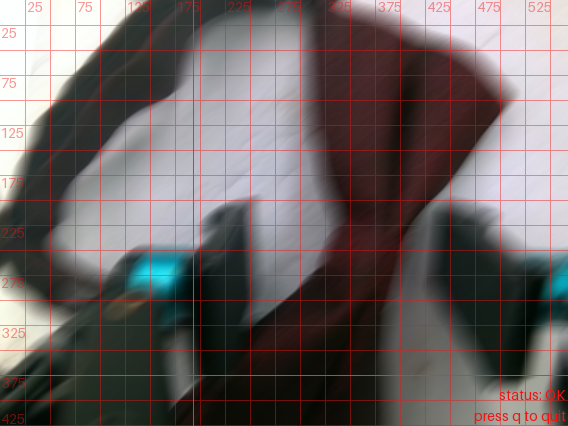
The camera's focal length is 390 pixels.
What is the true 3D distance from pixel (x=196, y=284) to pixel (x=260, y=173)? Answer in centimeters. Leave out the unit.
5.5
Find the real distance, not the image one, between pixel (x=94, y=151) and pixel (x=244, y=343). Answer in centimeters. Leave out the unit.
7.6
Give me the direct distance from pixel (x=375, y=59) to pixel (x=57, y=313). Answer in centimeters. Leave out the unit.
9.8
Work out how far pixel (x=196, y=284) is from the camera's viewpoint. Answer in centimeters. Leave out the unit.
6.6
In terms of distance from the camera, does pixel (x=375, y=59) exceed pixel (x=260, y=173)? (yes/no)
no
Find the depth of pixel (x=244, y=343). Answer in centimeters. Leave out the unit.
7.8
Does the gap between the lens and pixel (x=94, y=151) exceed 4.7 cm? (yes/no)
yes
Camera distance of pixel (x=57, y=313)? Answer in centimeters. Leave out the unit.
9.6
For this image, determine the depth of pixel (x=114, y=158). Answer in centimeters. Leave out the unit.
12.1
